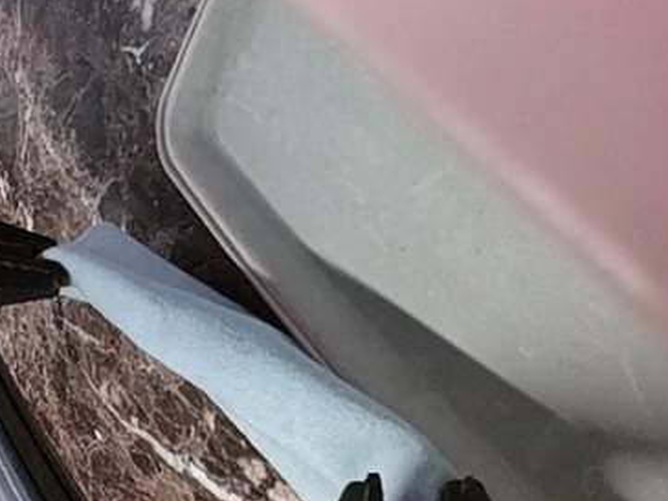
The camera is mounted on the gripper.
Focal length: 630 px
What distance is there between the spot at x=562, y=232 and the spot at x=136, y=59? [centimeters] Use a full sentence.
In the real scene, the spot at x=562, y=232 and the spot at x=136, y=59 are separated by 14.5 cm, point to point.
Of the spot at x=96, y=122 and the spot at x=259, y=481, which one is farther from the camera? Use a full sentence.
When the spot at x=259, y=481 and the spot at x=96, y=122 are compared by camera distance, the farther is the spot at x=96, y=122.
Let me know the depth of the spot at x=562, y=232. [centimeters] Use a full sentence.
By my estimate, the spot at x=562, y=232 is 9.8 cm from the camera.
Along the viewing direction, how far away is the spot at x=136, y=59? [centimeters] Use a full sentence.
In camera coordinates, the spot at x=136, y=59 has a depth of 18.6 cm.
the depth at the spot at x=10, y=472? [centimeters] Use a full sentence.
The range from the camera to the spot at x=10, y=472 is 30.2 cm.
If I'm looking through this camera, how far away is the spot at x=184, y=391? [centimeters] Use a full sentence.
Looking through the camera, the spot at x=184, y=391 is about 17.9 cm away.
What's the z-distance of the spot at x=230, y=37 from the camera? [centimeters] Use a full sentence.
The depth at the spot at x=230, y=37 is 14.3 cm.
